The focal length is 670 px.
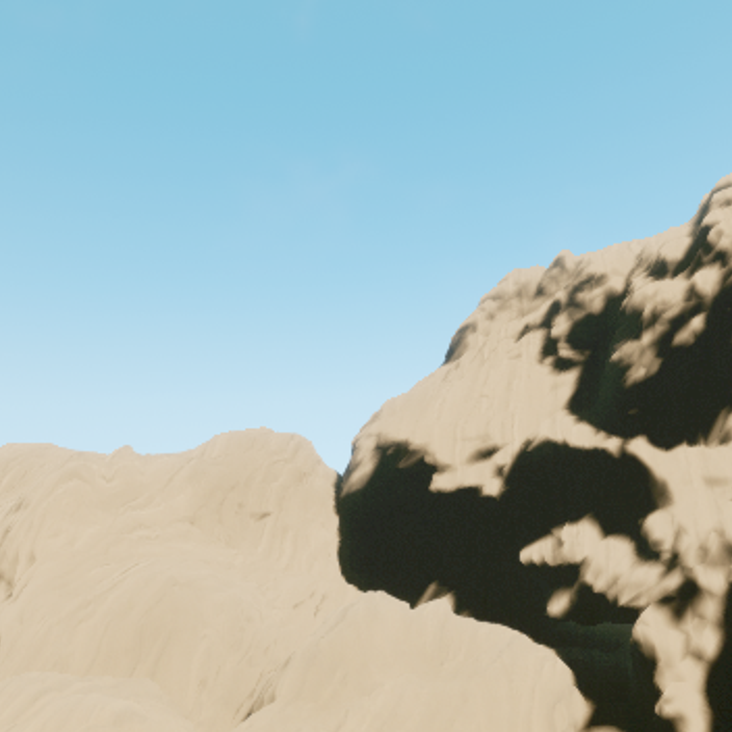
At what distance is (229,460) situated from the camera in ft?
170

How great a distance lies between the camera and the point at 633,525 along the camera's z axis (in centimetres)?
3613

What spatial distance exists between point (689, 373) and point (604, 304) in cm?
1095

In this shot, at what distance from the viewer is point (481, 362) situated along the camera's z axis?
5383 centimetres

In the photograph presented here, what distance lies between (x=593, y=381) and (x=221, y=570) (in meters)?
25.6

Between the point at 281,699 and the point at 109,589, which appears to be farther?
the point at 109,589

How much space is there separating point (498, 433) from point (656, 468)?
1205 cm

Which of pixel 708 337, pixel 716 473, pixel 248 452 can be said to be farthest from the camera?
pixel 248 452

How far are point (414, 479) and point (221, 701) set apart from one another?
18.3 m

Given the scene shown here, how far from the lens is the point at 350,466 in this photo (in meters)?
51.9

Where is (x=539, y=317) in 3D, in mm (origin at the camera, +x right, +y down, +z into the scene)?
(14033, -3942, 51967)

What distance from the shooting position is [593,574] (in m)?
35.5

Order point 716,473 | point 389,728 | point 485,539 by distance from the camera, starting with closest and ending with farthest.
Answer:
point 389,728
point 716,473
point 485,539

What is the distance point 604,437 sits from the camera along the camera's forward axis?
126ft

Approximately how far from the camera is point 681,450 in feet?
117

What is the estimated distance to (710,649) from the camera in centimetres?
2953

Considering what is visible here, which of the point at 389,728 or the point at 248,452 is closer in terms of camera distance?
the point at 389,728

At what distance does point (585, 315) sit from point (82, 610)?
34.6m

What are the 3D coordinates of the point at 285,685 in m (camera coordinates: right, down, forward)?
(-3.00, 12.94, 31.09)

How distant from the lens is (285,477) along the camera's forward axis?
2020 inches

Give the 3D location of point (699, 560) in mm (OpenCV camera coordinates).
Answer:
(15432, 8805, 30714)

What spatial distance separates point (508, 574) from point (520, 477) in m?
5.66
